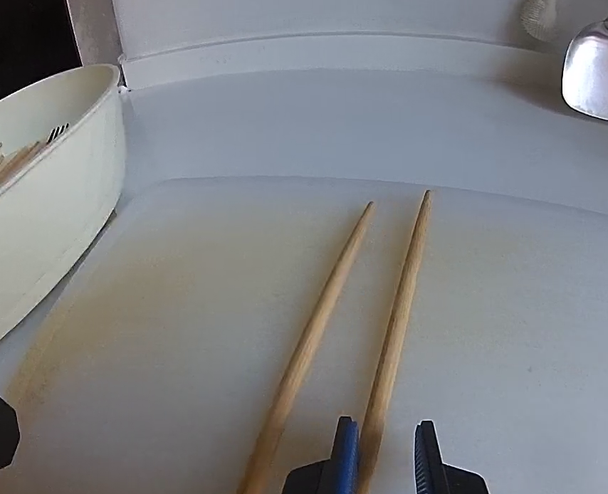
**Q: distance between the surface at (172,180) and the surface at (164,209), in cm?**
3.4cm.

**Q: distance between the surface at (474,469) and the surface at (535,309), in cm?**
7.5cm.

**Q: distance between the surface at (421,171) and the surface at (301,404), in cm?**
17.0cm.

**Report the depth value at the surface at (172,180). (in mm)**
272mm.

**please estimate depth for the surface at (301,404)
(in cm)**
13.9cm.

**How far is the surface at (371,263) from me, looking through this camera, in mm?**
187mm.

